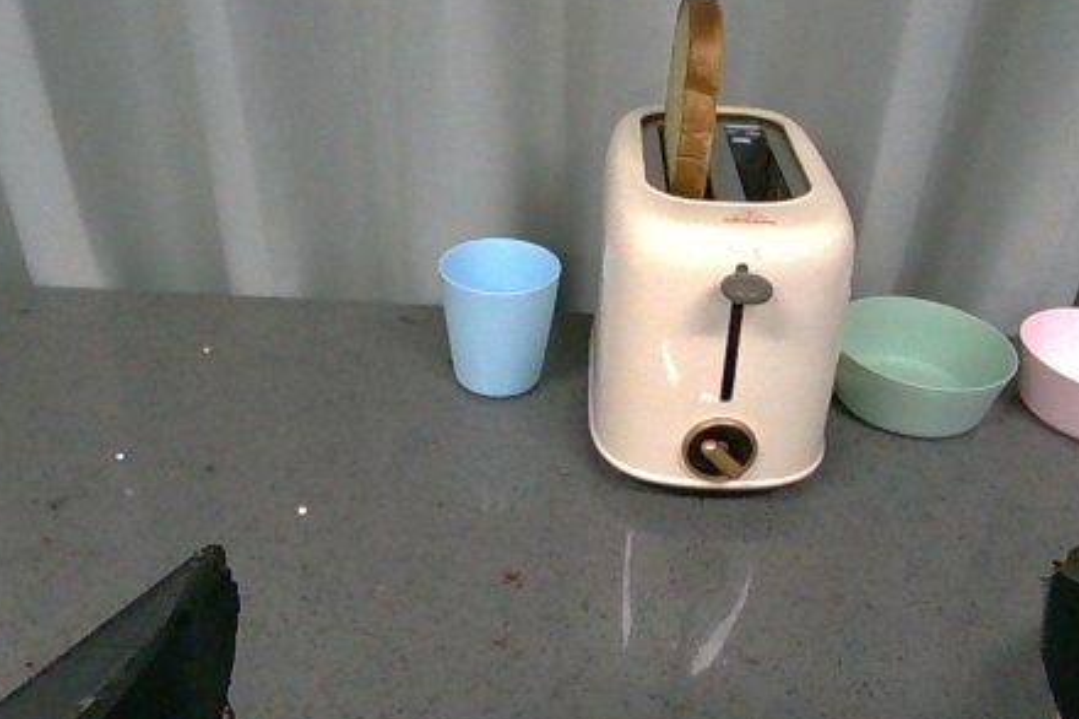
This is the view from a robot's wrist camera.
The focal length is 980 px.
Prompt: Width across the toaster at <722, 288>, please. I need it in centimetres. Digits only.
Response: 12.7

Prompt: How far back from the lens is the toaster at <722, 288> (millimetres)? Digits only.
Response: 469

